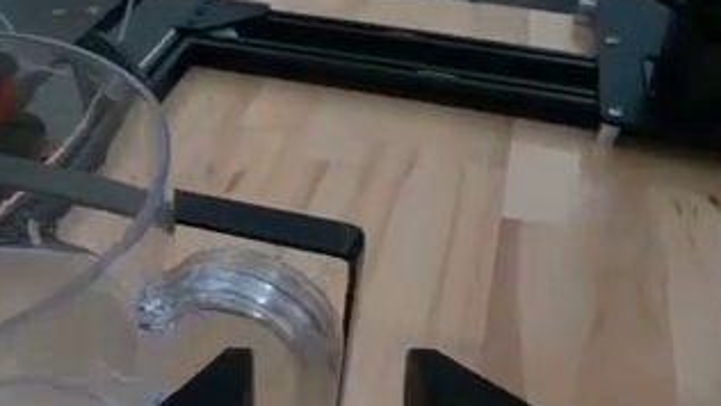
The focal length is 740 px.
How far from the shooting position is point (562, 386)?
0.36 metres

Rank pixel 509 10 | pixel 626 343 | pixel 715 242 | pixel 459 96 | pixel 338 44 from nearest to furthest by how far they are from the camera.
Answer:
pixel 626 343, pixel 715 242, pixel 459 96, pixel 338 44, pixel 509 10

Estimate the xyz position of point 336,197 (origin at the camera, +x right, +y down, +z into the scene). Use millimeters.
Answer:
(-16, -3, 459)

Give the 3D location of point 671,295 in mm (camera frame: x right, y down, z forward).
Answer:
(167, 51, 417)

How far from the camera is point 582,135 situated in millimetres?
538

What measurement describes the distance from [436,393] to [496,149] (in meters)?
0.44

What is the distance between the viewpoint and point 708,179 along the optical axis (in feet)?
1.67

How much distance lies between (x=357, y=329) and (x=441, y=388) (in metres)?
0.29

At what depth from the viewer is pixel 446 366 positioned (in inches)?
3.88

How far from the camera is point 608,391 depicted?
0.36 m

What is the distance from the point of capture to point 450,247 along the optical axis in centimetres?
43.3

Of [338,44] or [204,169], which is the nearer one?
[204,169]

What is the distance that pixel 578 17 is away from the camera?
0.68 metres

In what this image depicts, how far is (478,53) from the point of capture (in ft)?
1.93

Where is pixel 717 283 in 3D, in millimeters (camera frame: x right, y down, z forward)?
(195, 46, 428)

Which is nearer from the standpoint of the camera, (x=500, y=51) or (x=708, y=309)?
(x=708, y=309)

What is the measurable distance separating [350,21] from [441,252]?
0.863 ft

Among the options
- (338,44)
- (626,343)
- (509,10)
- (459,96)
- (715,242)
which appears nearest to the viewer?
(626,343)

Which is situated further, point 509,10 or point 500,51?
point 509,10

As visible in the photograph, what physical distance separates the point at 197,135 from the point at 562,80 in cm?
27.5

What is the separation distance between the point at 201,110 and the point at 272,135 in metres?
0.06

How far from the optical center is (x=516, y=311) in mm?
397

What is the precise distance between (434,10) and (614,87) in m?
0.20
